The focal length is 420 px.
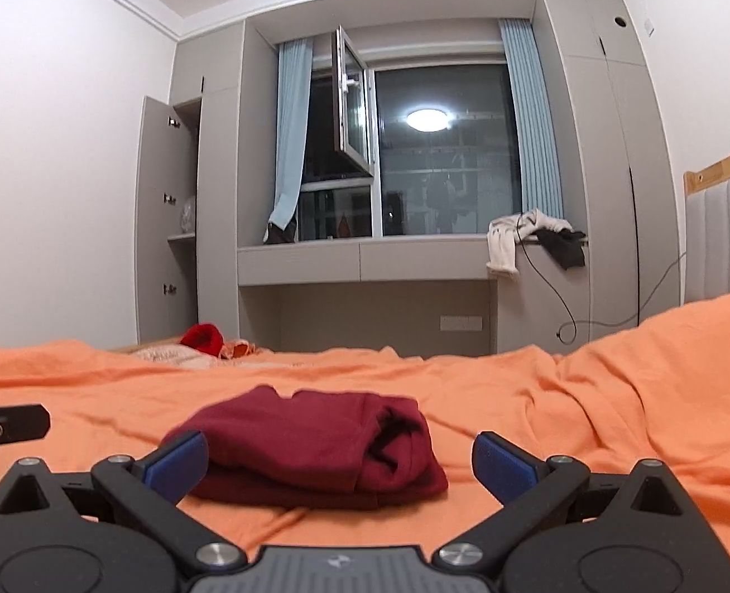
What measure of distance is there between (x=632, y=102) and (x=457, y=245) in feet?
4.297

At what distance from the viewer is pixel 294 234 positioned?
2.488 meters

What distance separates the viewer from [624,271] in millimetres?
1759

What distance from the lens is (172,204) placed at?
2.411 meters

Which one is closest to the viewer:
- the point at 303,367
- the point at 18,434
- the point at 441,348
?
the point at 18,434

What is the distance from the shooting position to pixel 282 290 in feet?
8.936

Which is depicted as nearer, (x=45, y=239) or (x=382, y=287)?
(x=45, y=239)

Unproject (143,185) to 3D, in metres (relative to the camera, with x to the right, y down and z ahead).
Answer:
(-1.296, -0.689, 2.159)

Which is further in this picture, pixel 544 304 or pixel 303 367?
pixel 544 304

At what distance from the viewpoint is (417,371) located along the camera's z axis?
2.725 feet

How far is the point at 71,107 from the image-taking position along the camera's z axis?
1585 millimetres

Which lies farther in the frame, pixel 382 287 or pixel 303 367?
pixel 382 287

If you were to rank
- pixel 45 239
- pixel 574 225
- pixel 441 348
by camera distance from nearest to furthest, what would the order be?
pixel 45 239 → pixel 574 225 → pixel 441 348

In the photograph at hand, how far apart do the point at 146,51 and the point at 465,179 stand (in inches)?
90.66

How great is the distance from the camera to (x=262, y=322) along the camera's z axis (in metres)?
2.475

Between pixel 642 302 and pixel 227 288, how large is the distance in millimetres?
2209

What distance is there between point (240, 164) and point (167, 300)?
0.949 meters

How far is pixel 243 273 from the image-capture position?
223.9 centimetres

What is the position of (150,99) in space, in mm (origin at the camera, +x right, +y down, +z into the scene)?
(-1301, -1269, 2143)

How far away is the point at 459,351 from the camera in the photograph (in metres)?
2.479

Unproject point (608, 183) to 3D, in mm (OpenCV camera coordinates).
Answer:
(1216, -591, 1774)

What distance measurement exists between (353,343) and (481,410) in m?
2.094

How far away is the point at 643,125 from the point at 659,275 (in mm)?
800
